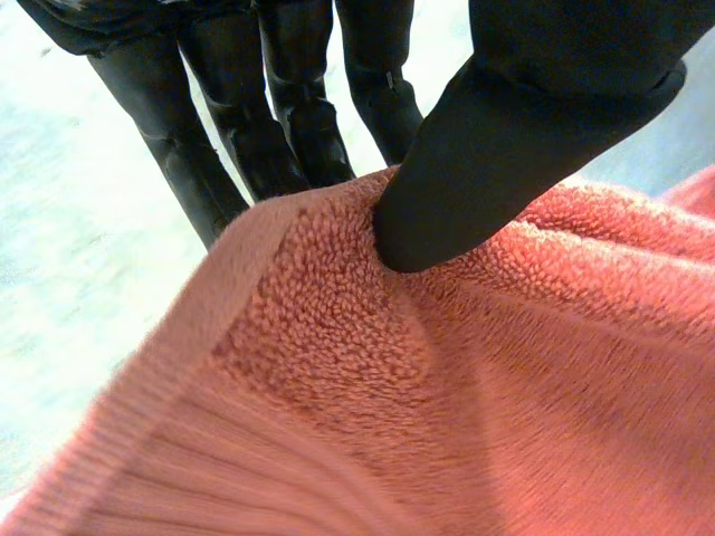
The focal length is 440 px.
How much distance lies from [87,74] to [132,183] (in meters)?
0.141

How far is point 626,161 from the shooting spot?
2.994 feet

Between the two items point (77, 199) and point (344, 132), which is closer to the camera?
point (77, 199)

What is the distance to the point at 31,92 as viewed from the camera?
521mm

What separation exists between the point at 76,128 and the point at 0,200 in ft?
0.399

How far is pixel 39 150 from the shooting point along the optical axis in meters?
0.527

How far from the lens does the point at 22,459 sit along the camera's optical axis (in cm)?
53.9

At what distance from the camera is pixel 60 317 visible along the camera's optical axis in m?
0.545

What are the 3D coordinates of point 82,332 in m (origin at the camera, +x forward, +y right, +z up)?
(0.555, -0.353, -0.077)

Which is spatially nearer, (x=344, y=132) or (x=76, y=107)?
(x=76, y=107)

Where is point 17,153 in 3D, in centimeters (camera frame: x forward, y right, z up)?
(51.9, -40.7, 14.1)

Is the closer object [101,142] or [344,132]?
[101,142]

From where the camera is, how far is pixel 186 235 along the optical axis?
1.954 feet

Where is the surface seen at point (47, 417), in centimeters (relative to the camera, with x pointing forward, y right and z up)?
(54.6, -39.1, -18.3)

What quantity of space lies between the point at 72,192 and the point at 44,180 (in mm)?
32

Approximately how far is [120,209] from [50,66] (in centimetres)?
18.4

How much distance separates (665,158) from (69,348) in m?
1.171

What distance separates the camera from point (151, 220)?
578mm

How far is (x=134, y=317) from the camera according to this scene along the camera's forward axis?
57.7 centimetres

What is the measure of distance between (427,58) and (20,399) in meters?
0.756

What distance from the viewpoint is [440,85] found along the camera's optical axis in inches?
28.82
